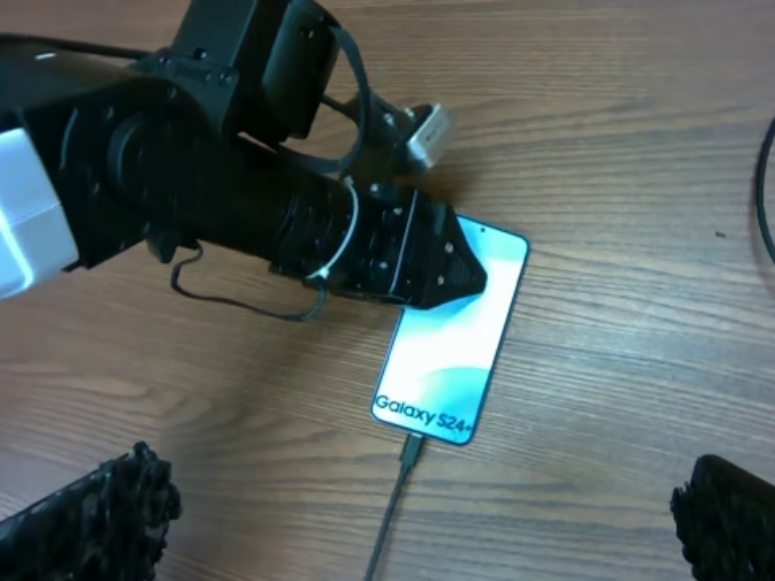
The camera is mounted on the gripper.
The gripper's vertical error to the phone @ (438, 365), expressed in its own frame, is 14.2 centimetres down.
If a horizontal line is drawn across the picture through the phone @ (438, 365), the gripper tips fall below it.
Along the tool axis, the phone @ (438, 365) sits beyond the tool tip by 25.9 centimetres.
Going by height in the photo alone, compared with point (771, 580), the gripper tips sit higher.
